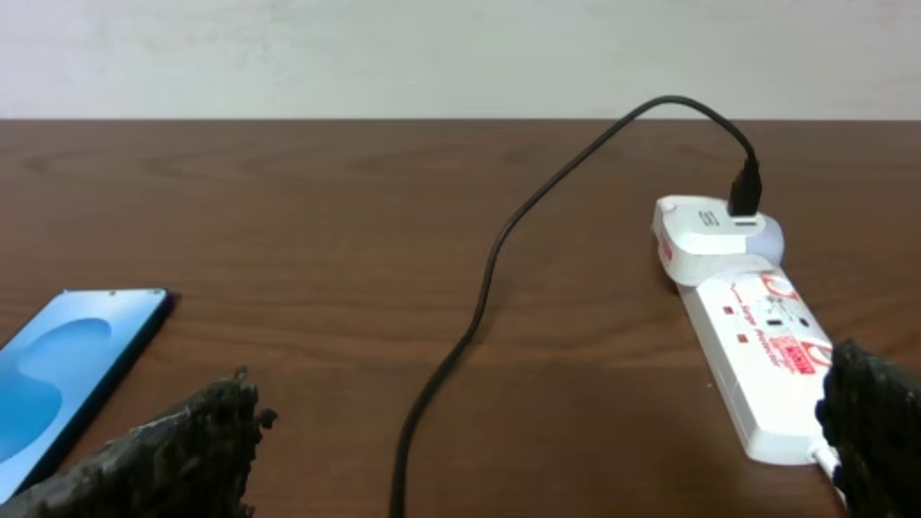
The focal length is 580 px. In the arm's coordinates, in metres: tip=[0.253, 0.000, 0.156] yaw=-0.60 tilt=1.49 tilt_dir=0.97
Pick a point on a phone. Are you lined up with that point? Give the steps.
Phone: pixel (32, 396)
Going straight down, the gripper lands: below the image
Gap right in the image: about -0.245 m
Gap up in the image: about 0.139 m
Image right, in the arm's axes = (cos(yaw), sin(yaw)) = (cos(-0.60), sin(-0.60)) = (0.825, -0.565)
Image up, in the arm's axes = (-sin(yaw), cos(yaw)) = (0.565, 0.825)
Move = gap right * image right + gap up * image up = -0.245 * (0.825, -0.565) + 0.139 * (0.565, 0.825) = (-0.124, 0.253) m
Target = tip + move = (0.253, 0.000) + (-0.124, 0.253) = (0.129, 0.253) m
Length of the move = sqrt((-0.124)^2 + 0.253^2) = 0.282 m
Lined up (within 0.02 m)? 0.282 >= 0.02, so no
